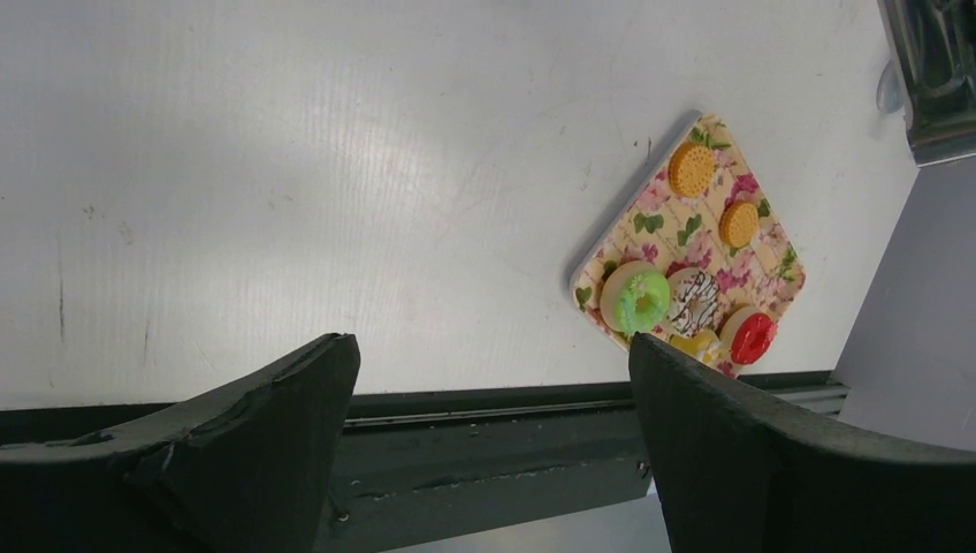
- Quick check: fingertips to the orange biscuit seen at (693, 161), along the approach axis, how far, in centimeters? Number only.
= 29.2
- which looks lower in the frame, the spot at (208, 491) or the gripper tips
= The spot at (208, 491)
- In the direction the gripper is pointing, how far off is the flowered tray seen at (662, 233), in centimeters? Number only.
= 26.0
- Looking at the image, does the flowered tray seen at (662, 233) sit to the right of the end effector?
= Yep
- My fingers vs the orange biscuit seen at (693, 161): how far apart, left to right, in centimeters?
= right by 17.9
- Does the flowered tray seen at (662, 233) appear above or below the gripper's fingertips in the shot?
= Above
